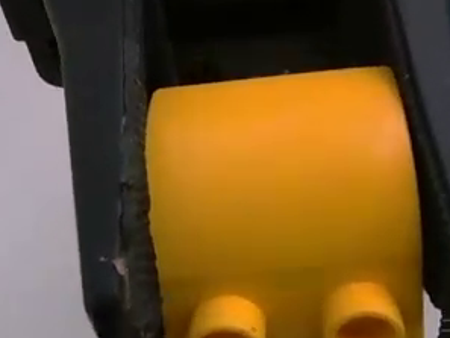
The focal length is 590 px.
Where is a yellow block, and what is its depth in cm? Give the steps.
Position in the image: (288, 225)
Edge pixels: (161, 281), (420, 257)
Size in pixels = √((420 − 161)² + (281 − 257)²) = 260 px
Physical size ≈ 2.9 cm
Depth = focal length × physical size ÷ size in pixels = 590 × 2.9 ÷ 260 = 6.6 cm
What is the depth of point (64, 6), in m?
0.07
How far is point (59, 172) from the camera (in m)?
0.38
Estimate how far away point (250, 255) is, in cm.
6.4
